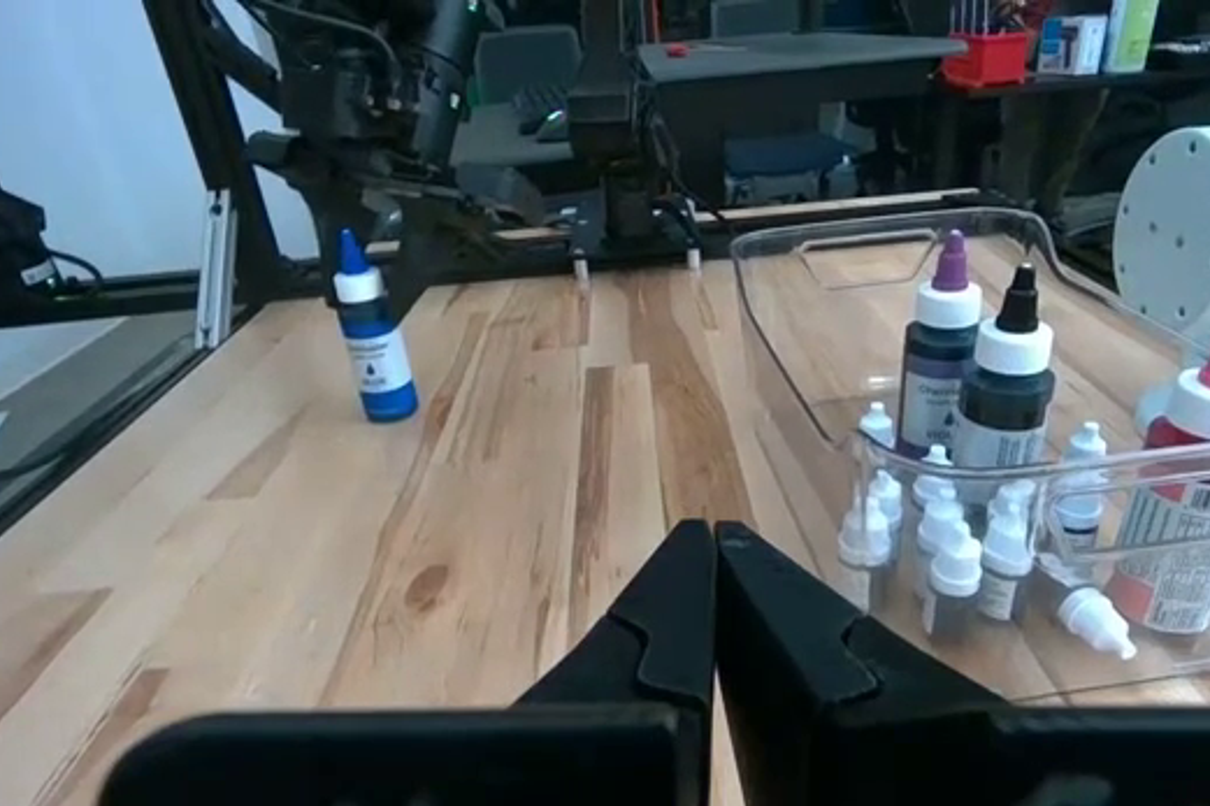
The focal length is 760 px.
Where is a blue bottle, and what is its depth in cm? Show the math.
Pixel: (372, 337)
Opposite edges: (343, 230), (395, 418)
Size in the image = sqrt((395 - 343)**2 + (418 - 230)**2) = 195 px
True size ~ 11.9 cm
Distance = focal length * true size / size in the image = 760 * 11.9 / 195 = 46.4 cm
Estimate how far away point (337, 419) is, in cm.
49.6
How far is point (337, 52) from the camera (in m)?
0.391
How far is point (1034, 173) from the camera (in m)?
2.883
